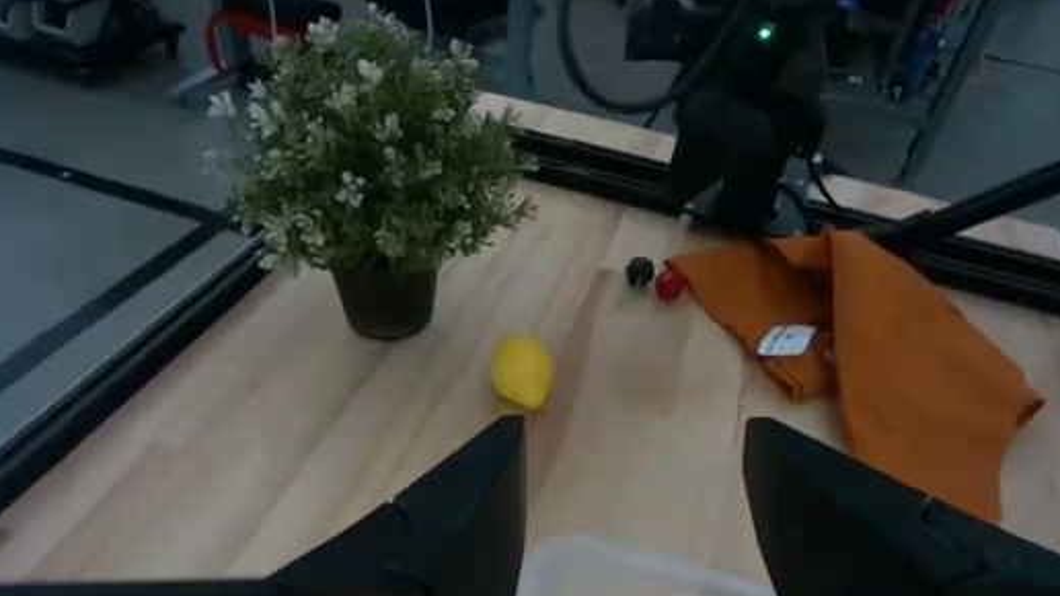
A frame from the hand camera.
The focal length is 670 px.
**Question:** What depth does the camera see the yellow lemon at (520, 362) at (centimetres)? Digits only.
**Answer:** 45.9

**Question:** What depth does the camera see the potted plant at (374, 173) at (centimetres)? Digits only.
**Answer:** 37.9

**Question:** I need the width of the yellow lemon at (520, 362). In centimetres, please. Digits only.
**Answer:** 4.1

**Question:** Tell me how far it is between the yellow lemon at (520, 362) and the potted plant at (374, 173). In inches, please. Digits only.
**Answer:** 6.2

